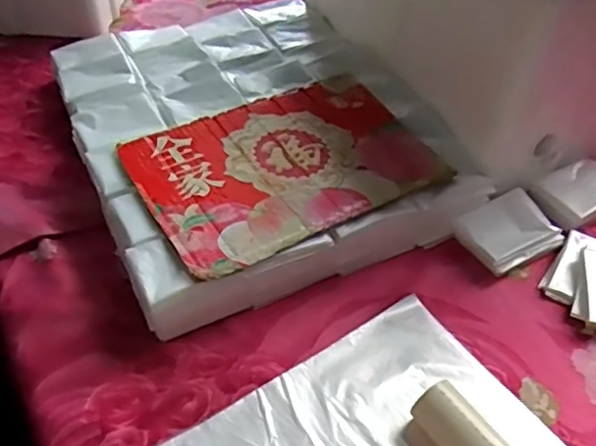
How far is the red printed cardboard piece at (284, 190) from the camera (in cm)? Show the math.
Opposite edges: (154, 219), (393, 114)
True size ≈ 25.4 cm
Apparent size = √((393 - 154)² + (219 - 114)²) = 261 px
Focal length ≈ 590 px
Depth = focal length · true size / apparent size = 590 · 25.4 / 261 = 57.4 cm
